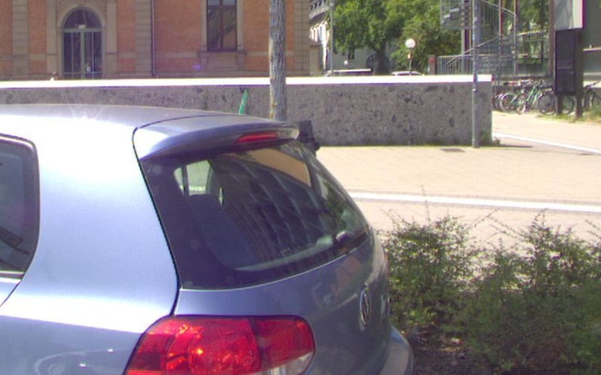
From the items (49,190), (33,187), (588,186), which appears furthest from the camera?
(588,186)

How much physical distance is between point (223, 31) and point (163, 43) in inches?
109

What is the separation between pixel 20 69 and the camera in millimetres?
30584

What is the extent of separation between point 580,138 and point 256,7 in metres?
17.5

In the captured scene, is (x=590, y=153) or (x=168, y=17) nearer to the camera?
(x=590, y=153)

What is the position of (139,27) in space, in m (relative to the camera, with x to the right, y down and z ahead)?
(-6.85, -6.58, 31.29)

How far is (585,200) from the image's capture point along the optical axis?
937 centimetres

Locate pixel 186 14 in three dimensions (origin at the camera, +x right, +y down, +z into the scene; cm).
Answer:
(-499, -726, 3236)

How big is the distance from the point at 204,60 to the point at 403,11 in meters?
41.4

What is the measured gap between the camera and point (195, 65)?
32698mm

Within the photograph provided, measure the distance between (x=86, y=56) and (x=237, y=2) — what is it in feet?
30.4

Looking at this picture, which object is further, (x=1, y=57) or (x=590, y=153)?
(x=1, y=57)

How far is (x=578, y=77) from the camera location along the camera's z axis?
23.7m

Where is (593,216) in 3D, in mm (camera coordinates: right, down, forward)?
(2840, 241, 8445)

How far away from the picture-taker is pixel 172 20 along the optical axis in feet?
106

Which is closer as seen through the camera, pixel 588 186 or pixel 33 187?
pixel 33 187

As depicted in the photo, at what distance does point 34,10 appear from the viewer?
3043 cm

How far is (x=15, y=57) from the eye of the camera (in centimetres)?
3049

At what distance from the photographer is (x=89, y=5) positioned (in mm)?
30792

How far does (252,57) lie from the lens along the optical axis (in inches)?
1303

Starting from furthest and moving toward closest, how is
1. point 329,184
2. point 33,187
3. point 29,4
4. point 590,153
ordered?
point 29,4 → point 590,153 → point 33,187 → point 329,184

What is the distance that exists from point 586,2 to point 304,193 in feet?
91.7

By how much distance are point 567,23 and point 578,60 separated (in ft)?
21.2
